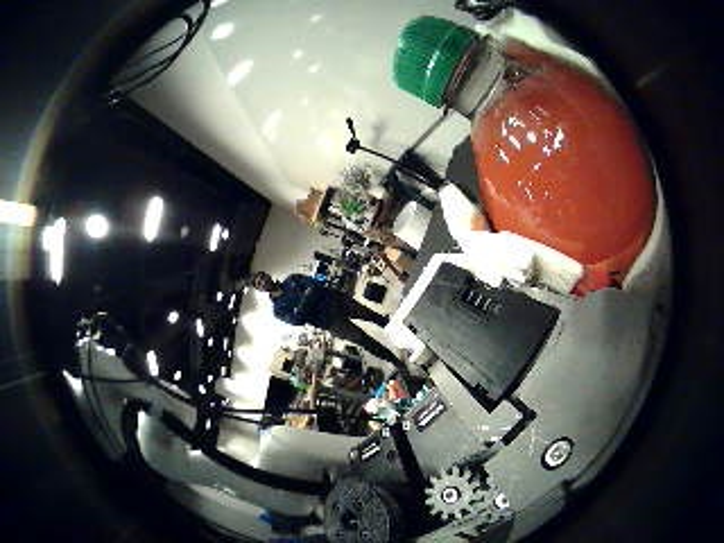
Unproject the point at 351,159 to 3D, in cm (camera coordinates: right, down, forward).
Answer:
(-7.0, -90.0, 129.9)

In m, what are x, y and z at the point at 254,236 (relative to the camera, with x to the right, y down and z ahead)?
(-3.405, -1.025, 5.047)

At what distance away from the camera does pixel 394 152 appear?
1.013 metres

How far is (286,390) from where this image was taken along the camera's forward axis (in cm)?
177.0

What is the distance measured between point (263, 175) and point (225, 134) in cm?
119.3

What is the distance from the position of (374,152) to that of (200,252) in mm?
4167

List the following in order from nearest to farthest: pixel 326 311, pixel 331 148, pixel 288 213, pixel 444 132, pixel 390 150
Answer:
1. pixel 444 132
2. pixel 390 150
3. pixel 331 148
4. pixel 326 311
5. pixel 288 213

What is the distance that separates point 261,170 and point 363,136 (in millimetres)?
2210

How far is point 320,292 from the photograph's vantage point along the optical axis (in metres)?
1.545

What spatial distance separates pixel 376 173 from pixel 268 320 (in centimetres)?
545.4

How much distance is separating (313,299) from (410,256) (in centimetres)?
115.5

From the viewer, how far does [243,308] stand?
507.0 cm

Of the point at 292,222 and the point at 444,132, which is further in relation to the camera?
the point at 292,222

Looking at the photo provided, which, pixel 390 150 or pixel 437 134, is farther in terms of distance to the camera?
pixel 390 150

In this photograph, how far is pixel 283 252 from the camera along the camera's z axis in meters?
5.360

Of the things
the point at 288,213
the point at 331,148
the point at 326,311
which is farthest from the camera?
the point at 288,213

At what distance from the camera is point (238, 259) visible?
4.546 m

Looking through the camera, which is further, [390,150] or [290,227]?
[290,227]

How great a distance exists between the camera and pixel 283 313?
4.502 ft

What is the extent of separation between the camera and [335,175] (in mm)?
1721

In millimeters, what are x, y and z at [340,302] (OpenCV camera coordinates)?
(-190, 325, 1654)

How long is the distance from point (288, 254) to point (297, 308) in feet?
14.580

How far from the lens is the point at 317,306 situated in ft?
4.994
